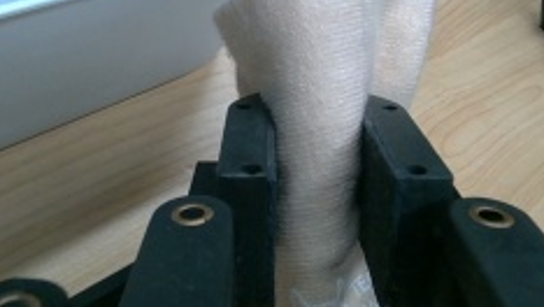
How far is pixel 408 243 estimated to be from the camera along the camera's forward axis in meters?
0.078

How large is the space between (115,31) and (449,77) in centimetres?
19.6

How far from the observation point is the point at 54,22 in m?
0.124

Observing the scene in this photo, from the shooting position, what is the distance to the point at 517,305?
0.055 meters

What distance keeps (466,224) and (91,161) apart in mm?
148

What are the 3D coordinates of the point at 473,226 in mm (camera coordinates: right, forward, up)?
(27, 68, -10)

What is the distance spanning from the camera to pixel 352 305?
0.101 metres

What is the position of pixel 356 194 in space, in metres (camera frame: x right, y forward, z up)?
(0.016, 0.096, -0.007)

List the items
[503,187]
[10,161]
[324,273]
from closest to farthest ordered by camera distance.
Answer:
[324,273] < [10,161] < [503,187]

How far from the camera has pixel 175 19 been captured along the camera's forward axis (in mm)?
163

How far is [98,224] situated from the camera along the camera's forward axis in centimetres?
17.6

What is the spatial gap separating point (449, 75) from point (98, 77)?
7.63 inches

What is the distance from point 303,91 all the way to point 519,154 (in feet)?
0.723

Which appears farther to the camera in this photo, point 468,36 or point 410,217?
point 468,36

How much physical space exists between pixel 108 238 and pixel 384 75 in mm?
114

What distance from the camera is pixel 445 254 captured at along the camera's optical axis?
0.241 feet

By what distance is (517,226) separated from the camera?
0.225 feet

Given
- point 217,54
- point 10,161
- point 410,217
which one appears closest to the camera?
point 410,217

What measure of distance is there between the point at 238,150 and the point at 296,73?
17 millimetres

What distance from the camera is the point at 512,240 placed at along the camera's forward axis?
0.066 m

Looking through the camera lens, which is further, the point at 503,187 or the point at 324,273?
the point at 503,187

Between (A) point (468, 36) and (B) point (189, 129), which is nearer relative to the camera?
(B) point (189, 129)

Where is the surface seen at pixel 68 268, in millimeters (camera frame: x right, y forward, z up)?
(-66, 166, -37)
